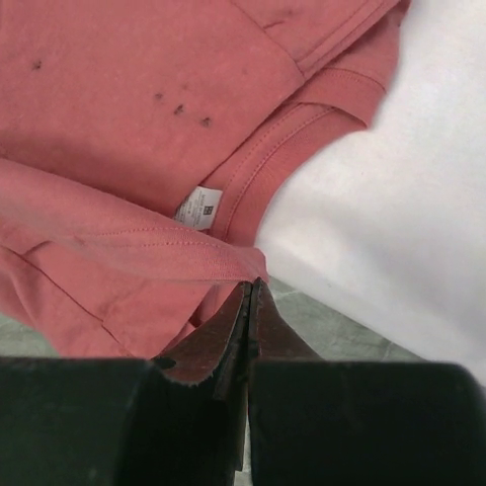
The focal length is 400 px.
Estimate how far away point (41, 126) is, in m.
0.231
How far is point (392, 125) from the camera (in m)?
0.222
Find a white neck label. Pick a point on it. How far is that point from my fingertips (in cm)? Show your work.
Where the fingertips would meet: pixel (253, 290), depth ~ 14.9 cm
White neck label: pixel (200, 208), depth ~ 21.8 cm
Forward = object depth - fingertip depth = 21.8 - 14.9 = 6.9 cm
Right of the fingertips ~ -3.1 cm
Down from the fingertips ~ -3.6 cm
Total distance = sqrt(forward**2 + right**2 + down**2) = sqrt(6.9**2 + (-3.1)**2 + (-3.6)**2) = 8.4 cm
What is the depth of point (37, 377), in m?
0.033
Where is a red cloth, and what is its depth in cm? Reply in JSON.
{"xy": [88, 101], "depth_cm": 21.8}
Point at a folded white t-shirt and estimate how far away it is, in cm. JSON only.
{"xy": [441, 203], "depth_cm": 23.3}
